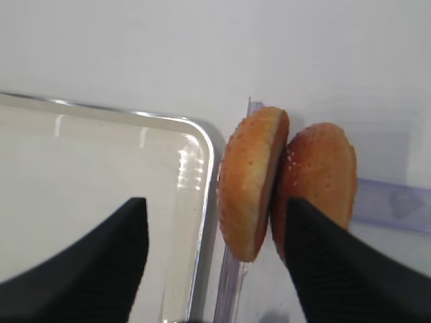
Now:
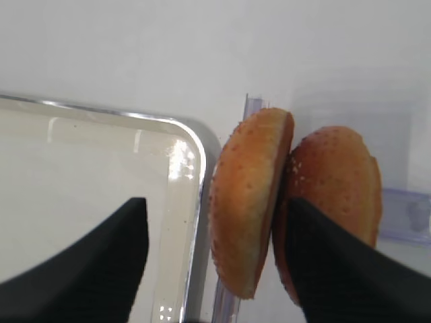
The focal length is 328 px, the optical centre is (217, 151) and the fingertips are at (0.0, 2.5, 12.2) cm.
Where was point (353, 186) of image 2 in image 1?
[334, 168]
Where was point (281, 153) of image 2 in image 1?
[278, 142]
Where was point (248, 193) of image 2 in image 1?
[249, 169]
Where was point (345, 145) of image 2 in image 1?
[329, 136]
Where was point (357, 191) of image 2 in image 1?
[337, 171]
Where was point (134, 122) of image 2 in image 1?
[145, 120]
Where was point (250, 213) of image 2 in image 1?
[251, 185]
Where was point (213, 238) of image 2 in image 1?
[221, 208]
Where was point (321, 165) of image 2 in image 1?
[309, 152]
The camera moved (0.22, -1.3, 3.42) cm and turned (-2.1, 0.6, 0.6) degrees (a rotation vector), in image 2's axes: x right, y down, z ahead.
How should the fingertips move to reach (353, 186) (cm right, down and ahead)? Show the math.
Same point in image 1: (334, 168)
Lens distortion: small
With the camera's turn undone = (334, 168) rotated by (2.1, -0.6, -0.6) degrees = (330, 155)
Shift in y = 155 - 186 = -31 px
Pixels from centre = 155 - 151 = 4 px
Depth = (focal length * move down - pixels from centre * move ahead) / shift = (328 * (-1.3) - 4 * 3.42) / (-31) = (-426.4 - 13.68) / (-31) = -440.08 / (-31) = 14.2 cm
Right of the camera = (x - centre x) * depth / focal length = (353 - 217) * 14.2 / 328 = 5.9 cm
Down from the camera = (y - centre y) * depth / focal length = (186 - 151) * 14.2 / 328 = 1.5 cm
Offset = (right, down, depth) - fingertips = (5.9, 1.5, 14.2) - (0.0, 2.5, 12.2) = (5.9, -1.0, 2.0) cm
Between the fingers? no
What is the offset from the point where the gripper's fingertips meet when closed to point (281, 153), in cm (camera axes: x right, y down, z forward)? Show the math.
Same point in image 1: (278, 142)
Lens distortion: small
With the camera's turn undone = (278, 142) rotated by (2.1, -0.6, -0.6) degrees = (274, 129)
Shift in y = 129 - 153 = -24 px
Pixels from centre = 129 - 151 = -22 px
Depth = (focal length * move down - pixels from centre * move ahead) / shift = (328 * (-1.3) - (-22) * 3.42) / (-24) = (-426.4 - (-75.24)) / (-24) = -351.16 / (-24) = 14.6 cm
Right of the camera = (x - centre x) * depth / focal length = (281 - 217) * 14.6 / 328 = 2.8 cm
Down from the camera = (y - centre y) * depth / focal length = (153 - 151) * 14.6 / 328 = 0.1 cm
Offset = (right, down, depth) - fingertips = (2.8, 0.1, 14.6) - (0.0, 2.5, 12.2) = (2.8, -2.4, 2.4) cm
Between the fingers? no
